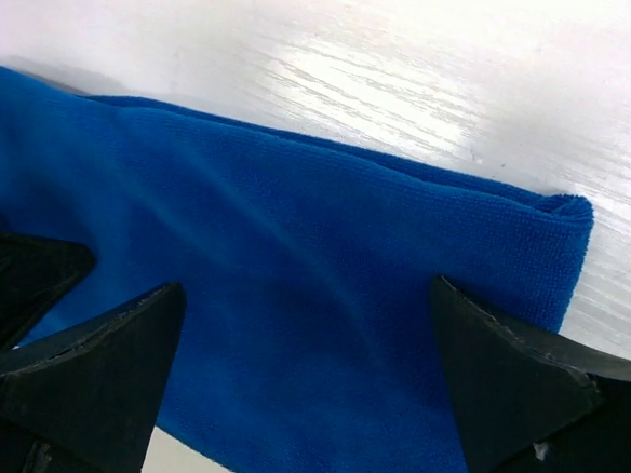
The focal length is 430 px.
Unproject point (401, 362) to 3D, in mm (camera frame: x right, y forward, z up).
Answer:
(29, 145, -42)

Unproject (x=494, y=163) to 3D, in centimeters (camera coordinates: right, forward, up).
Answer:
(5.7, 13.4, 2.3)

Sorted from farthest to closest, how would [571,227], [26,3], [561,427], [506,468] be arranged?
[26,3], [571,227], [506,468], [561,427]

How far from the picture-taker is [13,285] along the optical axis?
0.15m

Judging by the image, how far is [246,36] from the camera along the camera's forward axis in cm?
16.1

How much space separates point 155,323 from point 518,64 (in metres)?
0.13

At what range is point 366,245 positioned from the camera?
13.9 cm

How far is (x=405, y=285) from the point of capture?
138 millimetres

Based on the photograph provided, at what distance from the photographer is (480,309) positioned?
109mm

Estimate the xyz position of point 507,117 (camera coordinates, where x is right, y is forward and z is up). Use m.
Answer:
(0.059, 0.130, 0.037)

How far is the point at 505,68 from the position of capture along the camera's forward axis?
0.13 m

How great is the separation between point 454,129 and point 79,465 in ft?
0.44

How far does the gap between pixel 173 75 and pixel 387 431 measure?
162 millimetres

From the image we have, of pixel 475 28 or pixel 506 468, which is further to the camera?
pixel 475 28

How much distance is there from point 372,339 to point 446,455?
0.152 ft

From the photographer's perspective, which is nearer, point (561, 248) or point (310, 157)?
point (561, 248)

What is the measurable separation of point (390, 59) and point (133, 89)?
0.376 ft

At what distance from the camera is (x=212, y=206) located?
0.530 ft

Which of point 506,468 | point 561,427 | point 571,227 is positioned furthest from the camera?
point 571,227

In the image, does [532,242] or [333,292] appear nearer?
[532,242]

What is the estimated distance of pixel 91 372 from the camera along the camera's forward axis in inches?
3.55

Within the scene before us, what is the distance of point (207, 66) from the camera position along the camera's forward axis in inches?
6.70

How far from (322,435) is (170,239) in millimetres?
98
